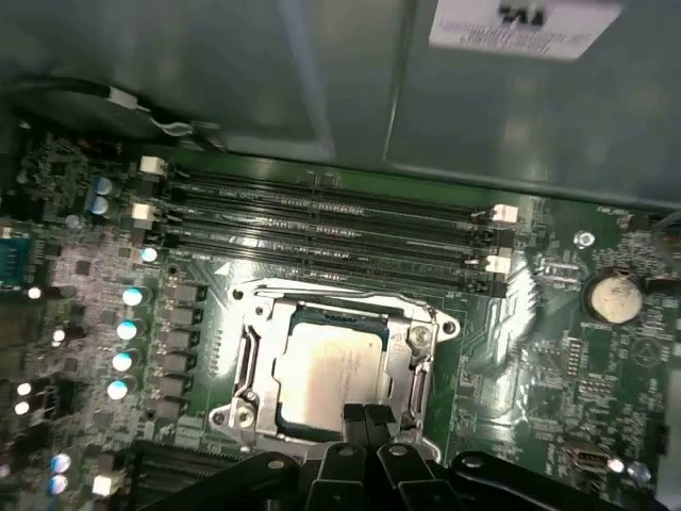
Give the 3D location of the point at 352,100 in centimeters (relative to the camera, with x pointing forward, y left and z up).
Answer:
(12.5, -0.4, 4.8)

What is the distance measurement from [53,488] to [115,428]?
3.4 centimetres

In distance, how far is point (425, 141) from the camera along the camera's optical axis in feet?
0.49

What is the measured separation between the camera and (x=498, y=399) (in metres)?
0.18

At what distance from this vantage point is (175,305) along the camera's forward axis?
193 millimetres

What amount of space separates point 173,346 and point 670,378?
0.22 m

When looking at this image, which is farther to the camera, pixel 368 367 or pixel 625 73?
pixel 368 367

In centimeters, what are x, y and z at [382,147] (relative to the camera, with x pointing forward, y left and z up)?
(16.4, -1.7, 4.4)

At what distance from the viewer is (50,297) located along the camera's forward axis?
0.20 metres

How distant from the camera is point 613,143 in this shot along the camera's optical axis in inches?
4.92

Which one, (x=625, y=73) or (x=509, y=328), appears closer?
(x=625, y=73)

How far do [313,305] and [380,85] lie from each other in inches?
4.06

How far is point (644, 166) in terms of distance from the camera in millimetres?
141

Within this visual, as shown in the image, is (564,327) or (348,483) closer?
(348,483)

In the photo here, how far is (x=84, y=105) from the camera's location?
15.8cm

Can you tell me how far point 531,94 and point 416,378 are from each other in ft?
0.40

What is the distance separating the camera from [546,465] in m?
0.18
